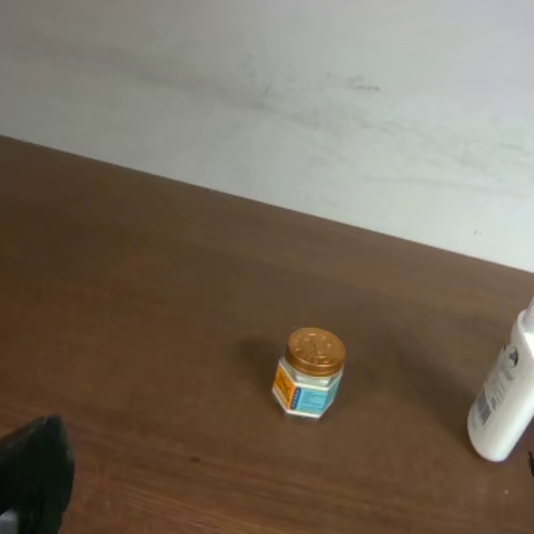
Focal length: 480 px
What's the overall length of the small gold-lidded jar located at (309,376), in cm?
6
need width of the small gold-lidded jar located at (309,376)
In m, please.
0.04
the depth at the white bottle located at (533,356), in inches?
11
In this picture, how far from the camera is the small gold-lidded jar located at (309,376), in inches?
12
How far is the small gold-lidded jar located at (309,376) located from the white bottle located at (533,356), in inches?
5
